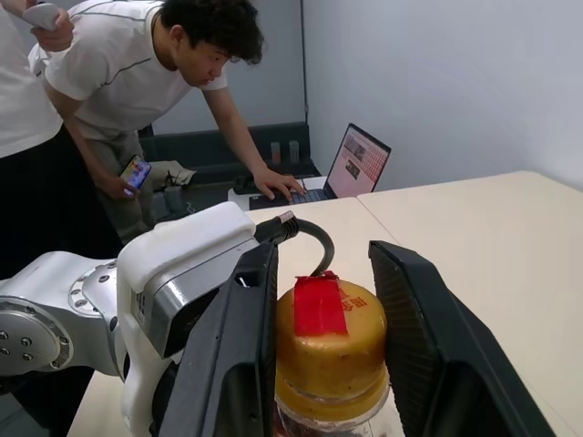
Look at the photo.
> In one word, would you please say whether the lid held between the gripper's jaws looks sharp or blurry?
Sharp
> Tell me how far into the scene the yellow cap at <330, 341> sits, measured from the camera. (in millimeters)
Its depth is about 77 mm.
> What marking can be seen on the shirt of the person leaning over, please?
A thin dark line
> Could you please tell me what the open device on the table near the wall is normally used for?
It is a laptop, normally used for computing tasks such as typing, browsing and running programs.
> Give me the range from the camera to the point at <363, 404>. (in millimeters)
Somewhere near 82 mm.
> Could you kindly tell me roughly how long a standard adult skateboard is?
A standard adult skateboard is roughly 80 centimetres long.
